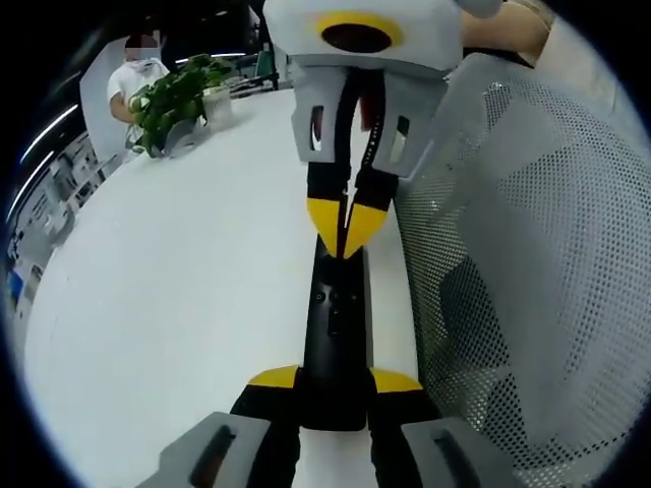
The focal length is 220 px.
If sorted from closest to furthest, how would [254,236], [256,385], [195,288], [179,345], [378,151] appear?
[256,385], [378,151], [179,345], [195,288], [254,236]

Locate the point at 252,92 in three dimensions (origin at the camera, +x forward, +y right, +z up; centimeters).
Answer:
(150.0, -84.3, 168.5)

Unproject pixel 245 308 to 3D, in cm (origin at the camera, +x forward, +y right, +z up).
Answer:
(15.3, -7.1, -3.5)

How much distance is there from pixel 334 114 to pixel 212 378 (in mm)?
187

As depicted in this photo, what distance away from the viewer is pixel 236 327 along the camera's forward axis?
14.3cm

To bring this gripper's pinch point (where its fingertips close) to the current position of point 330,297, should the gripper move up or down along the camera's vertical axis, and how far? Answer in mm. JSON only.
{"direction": "up", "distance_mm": 27}

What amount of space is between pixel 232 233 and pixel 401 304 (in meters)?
0.176

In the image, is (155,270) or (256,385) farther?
(155,270)

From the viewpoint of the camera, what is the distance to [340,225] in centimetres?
14.2

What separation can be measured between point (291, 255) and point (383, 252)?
3.19 inches

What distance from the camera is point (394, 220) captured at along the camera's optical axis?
212 millimetres

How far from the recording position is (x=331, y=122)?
10.3 cm

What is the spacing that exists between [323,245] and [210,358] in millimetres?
129

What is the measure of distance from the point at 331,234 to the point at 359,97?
94 mm

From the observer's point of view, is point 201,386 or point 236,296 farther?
point 236,296

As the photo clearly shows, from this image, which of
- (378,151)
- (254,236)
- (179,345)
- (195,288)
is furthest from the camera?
(254,236)

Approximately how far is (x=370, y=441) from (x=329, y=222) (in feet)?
0.472

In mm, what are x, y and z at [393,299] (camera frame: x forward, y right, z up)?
(158, 42, -28)

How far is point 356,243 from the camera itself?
5.78 inches

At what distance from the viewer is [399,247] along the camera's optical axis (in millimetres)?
190

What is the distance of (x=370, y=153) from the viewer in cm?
11.5

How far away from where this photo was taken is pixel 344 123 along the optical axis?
0.108 metres

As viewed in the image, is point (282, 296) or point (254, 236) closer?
point (282, 296)

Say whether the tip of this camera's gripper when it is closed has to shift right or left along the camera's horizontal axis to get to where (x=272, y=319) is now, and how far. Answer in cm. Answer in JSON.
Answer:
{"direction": "left", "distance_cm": 4.6}

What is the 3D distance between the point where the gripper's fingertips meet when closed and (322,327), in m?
0.015

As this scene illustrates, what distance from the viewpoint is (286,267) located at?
0.177m

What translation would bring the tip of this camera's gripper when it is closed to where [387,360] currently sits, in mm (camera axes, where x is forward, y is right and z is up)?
(6, 35, -14)
